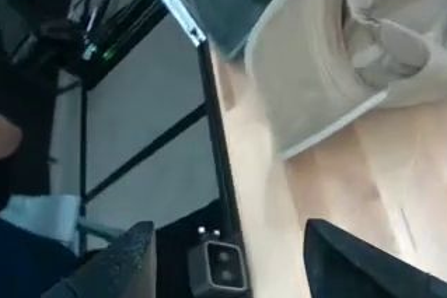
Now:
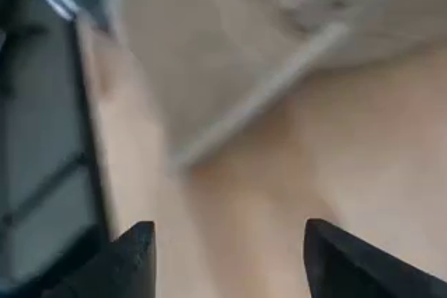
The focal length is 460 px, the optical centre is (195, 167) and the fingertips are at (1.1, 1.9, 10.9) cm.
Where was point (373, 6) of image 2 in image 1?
[402, 88]
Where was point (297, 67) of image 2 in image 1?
[363, 111]
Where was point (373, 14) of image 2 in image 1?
[403, 92]
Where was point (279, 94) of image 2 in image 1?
[352, 122]
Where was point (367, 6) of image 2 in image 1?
[399, 88]
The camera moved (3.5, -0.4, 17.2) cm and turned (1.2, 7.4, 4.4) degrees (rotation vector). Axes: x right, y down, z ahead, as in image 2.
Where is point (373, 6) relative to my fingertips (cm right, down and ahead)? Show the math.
Same point in image 1: (402, 88)
Lens distortion: small
With the camera's turn undone = (402, 88) rotated by (-1.2, -7.4, -4.4) degrees = (328, 89)
Disparity in y = 89 − 6 = 83 px
Pixels from centre = 89 − 167 = -78 px
Depth = (focal length × move down − pixels from centre × move ahead) / disparity = (460 × (-0.4) − (-78) × 17.2) / 83 = (-184 − (-1341.6)) / 83 = 1157.6 / 83 = 13.9 cm
Right of the camera = (x − centre x) × depth / focal length = (373 − 195) × 13.9 / 460 = 5.4 cm
Down from the camera = (y − centre y) × depth / focal length = (6 − 167) × 13.9 / 460 = -4.9 cm
Offset = (right, down, depth) − fingertips = (5.4, -4.9, 13.9) − (1.1, 1.9, 10.9) = (4.3, -6.8, 3.0) cm
Between the fingers? no
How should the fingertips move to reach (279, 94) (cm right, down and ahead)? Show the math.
Same point in image 1: (352, 122)
Lens distortion: small
With the camera's turn undone = (352, 122) rotated by (-1.2, -7.4, -4.4) degrees = (285, 124)
Disparity in y = 124 − 94 = 30 px
Pixels from centre = 124 − 167 = -43 px
Depth = (focal length × move down − pixels from centre × move ahead) / disparity = (460 × (-0.4) − (-43) × 17.2) / 30 = (-184 − (-739.6)) / 30 = 555.6 / 30 = 18.5 cm
Right of the camera = (x − centre x) × depth / focal length = (279 − 195) × 18.5 / 460 = 3.4 cm
Down from the camera = (y − centre y) × depth / focal length = (94 − 167) × 18.5 / 460 = -2.9 cm
Offset = (right, down, depth) − fingertips = (3.4, -2.9, 18.5) − (1.1, 1.9, 10.9) = (2.3, -4.8, 7.6) cm
Between the fingers? no
